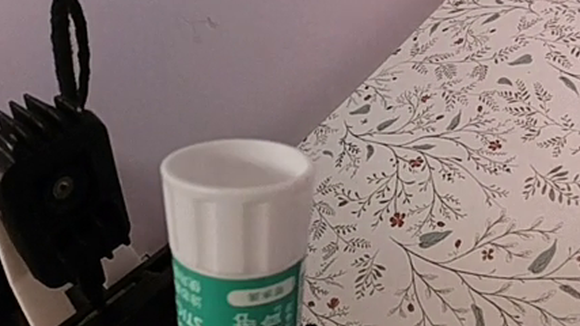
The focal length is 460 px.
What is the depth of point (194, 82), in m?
0.634
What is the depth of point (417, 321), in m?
0.337
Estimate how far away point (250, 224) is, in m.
0.064
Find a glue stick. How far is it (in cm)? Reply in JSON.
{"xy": [237, 194], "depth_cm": 6.3}
